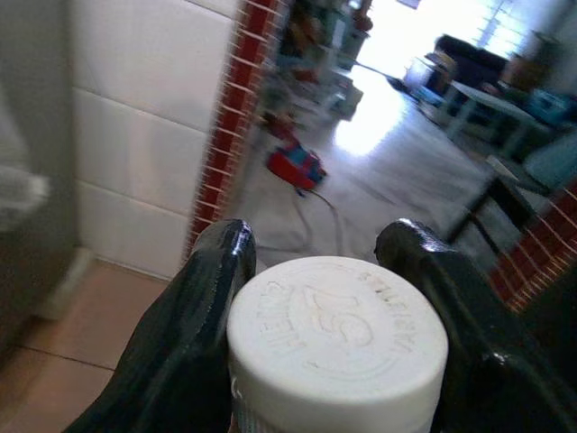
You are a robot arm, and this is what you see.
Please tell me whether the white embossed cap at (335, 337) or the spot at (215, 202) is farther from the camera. It would be the spot at (215, 202).
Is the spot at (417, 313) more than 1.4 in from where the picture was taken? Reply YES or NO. YES
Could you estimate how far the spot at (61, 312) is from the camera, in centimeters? It's about 86.0 cm away.
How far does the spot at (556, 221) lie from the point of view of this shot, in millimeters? It's 918 mm away.
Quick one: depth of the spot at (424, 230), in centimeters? 9.0 cm or so.
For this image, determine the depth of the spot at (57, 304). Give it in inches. The camera is 33.4 in from the spot at (57, 304).
